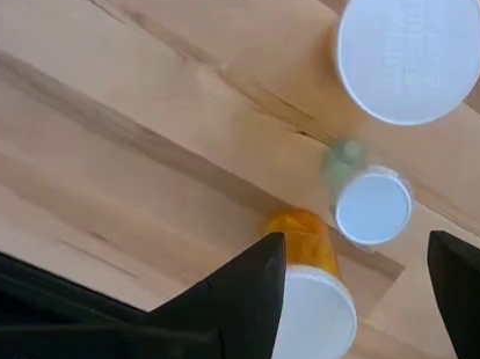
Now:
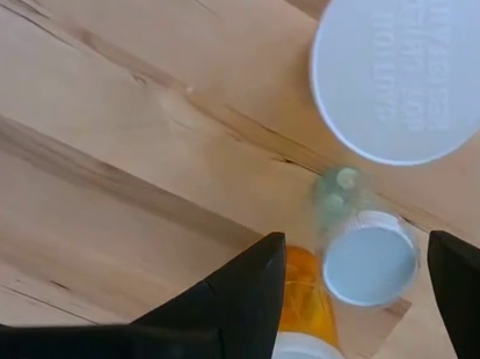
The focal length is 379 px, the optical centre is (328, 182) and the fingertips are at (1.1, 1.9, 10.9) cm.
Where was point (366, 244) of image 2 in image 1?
[371, 190]
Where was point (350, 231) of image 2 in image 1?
[358, 179]
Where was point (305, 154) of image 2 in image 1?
[317, 127]
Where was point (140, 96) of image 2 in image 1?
[180, 71]
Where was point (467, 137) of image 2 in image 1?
[454, 106]
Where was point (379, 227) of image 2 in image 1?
[382, 177]
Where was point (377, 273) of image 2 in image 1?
[379, 216]
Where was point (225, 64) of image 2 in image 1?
[255, 45]
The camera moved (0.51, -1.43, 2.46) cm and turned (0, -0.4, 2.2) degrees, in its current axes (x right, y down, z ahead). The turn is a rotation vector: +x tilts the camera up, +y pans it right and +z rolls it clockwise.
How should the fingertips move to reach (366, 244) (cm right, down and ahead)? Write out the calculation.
Same point in image 1: (371, 190)
Lens distortion: small
With the camera's turn undone = (371, 190) rotated by (0, 0.4, -2.2) degrees = (374, 188)
Parallax in y = 188 - 244 = -56 px
Pixels from centre = 188 - 182 = 6 px
Depth = (focal length * move down - pixels from centre * move ahead) / parallax = (379 * (-1.43) - 6 * 2.46) / (-56) = (-541.97 - 14.76) / (-56) = -556.73 / (-56) = 9.9 cm
Right of the camera = (x - centre x) * depth / focal length = (366 - 328) * 9.9 / 379 = 1.0 cm
Down from the camera = (y - centre y) * depth / focal length = (244 - 182) * 9.9 / 379 = 1.6 cm
From the fingertips = (right, down, depth) - fingertips = (1.0, 1.6, 9.9) - (1.1, 1.9, 10.9) = (-0.1, -0.3, -1.0) cm
Would closing now pinch that exact spot? yes
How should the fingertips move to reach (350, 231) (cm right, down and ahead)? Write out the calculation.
Same point in image 1: (358, 179)
Lens distortion: small
With the camera's turn undone = (358, 179) rotated by (0, 0.4, -2.2) degrees = (361, 178)
Parallax in y = 178 - 231 = -53 px
Pixels from centre = 178 - 182 = -4 px
Depth = (focal length * move down - pixels from centre * move ahead) / parallax = (379 * (-1.43) - (-4) * 2.46) / (-53) = (-541.97 - (-9.84)) / (-53) = -532.13 / (-53) = 10.0 cm
Right of the camera = (x - centre x) * depth / focal length = (350 - 328) * 10.0 / 379 = 0.6 cm
Down from the camera = (y - centre y) * depth / focal length = (231 - 182) * 10.0 / 379 = 1.3 cm
From the fingertips = (right, down, depth) - fingertips = (0.6, 1.3, 10.0) - (1.1, 1.9, 10.9) = (-0.5, -0.6, -0.9) cm
Would closing now pinch that exact spot? yes
